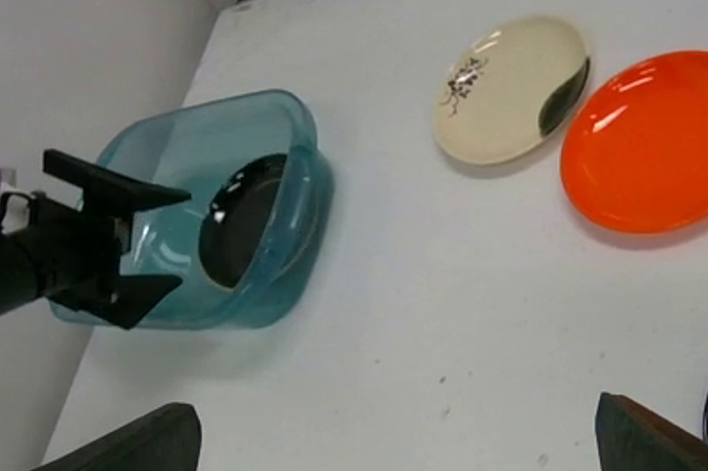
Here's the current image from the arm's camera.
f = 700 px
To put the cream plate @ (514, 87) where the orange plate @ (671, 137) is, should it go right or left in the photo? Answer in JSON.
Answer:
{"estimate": "right"}
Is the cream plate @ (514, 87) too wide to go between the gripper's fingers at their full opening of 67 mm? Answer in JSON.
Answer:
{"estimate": true}
